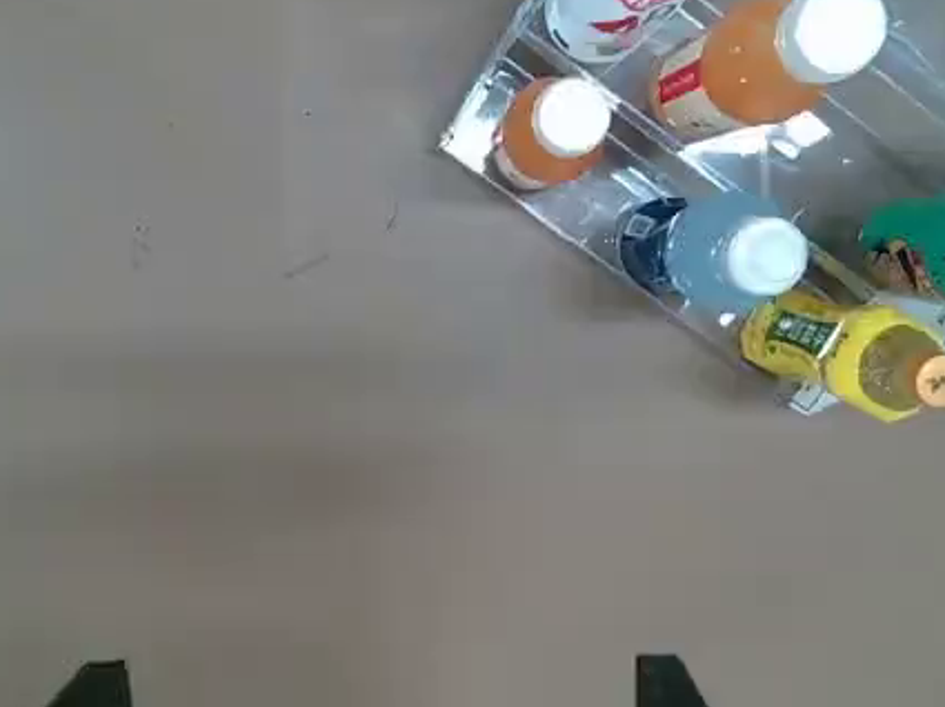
1. How far do I shift left or right to line up with the drink at column 763, row 63 (cm)? Digits only. Use signs: + is right.
15.3
2. Give me the range from the camera to the drink at column 763, row 63. Measure in cm. Digits only.
38.4
